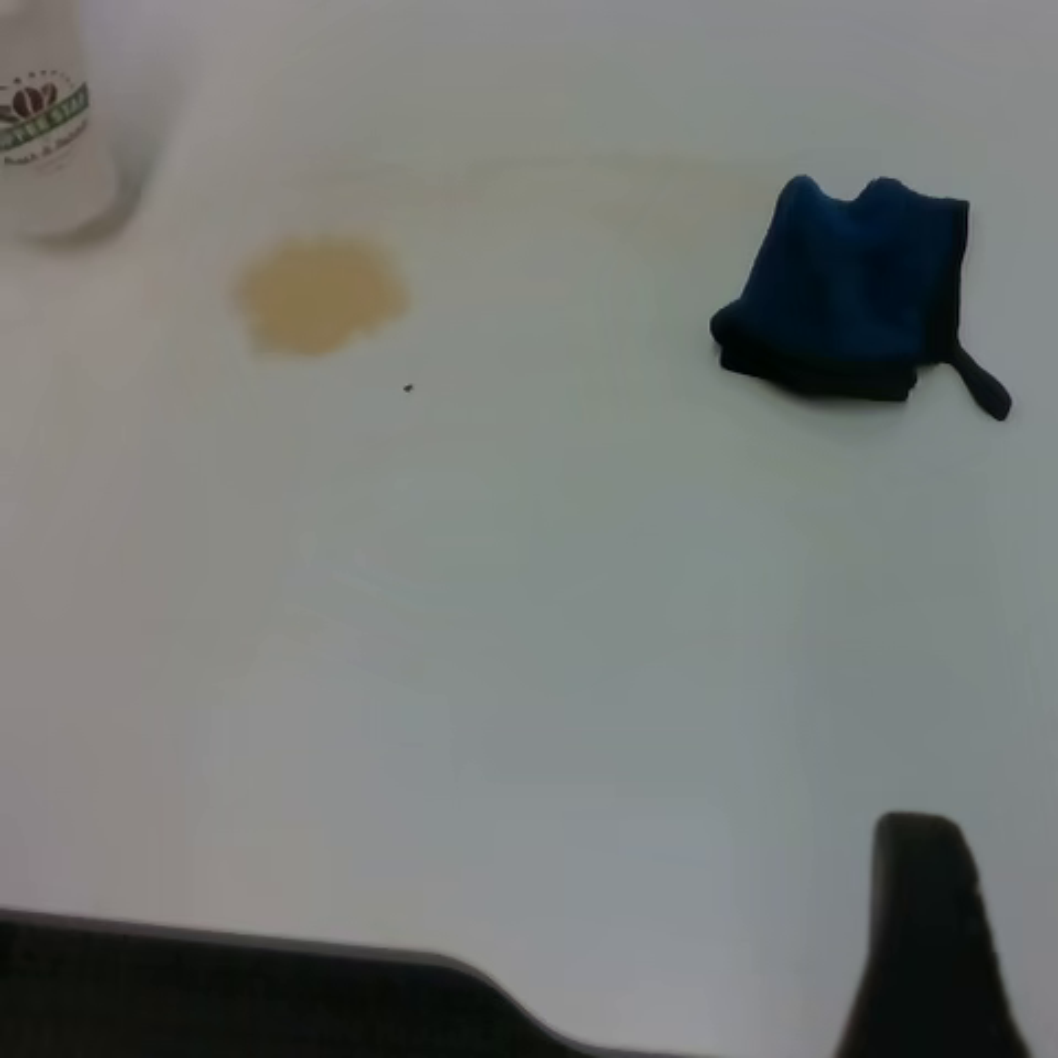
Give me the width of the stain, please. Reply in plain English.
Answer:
Looks like 7.1 cm.
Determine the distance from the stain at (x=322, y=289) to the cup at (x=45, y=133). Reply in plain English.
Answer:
Straight line: 13.0 cm.
